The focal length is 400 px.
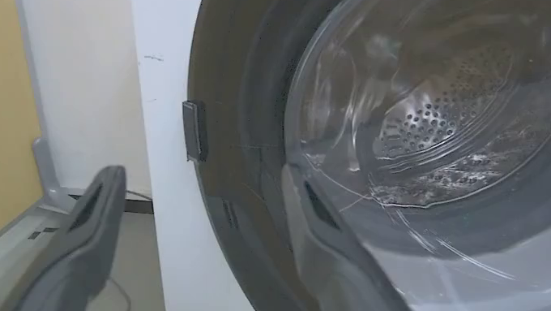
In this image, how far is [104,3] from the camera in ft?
2.86

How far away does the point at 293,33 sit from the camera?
0.35 meters

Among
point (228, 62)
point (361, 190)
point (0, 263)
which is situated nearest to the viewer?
point (228, 62)

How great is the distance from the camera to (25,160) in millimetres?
944

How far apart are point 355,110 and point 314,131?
0.05 m

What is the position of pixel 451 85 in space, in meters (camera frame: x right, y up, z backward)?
(0.171, 0.069, -0.420)

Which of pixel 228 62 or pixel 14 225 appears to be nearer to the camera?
pixel 228 62

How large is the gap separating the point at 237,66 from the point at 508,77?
10.29 inches

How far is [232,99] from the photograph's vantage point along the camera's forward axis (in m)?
0.37

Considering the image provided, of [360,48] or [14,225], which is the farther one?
[14,225]

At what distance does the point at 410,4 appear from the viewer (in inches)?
14.71

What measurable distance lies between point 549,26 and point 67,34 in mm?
932

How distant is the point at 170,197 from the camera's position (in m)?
0.45

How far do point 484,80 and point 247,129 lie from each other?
0.23 meters

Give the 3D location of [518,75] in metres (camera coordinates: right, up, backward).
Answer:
(0.229, 0.076, -0.411)

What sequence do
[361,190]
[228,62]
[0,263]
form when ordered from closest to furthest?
[228,62] → [361,190] → [0,263]

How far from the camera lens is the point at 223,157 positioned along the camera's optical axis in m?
0.39

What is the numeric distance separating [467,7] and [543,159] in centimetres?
17.6

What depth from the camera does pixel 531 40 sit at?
39.1cm

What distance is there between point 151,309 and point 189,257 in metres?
0.39

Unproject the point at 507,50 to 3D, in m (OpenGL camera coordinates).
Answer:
(0.213, 0.097, -0.400)

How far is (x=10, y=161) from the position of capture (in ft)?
2.93

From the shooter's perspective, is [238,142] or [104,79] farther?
[104,79]
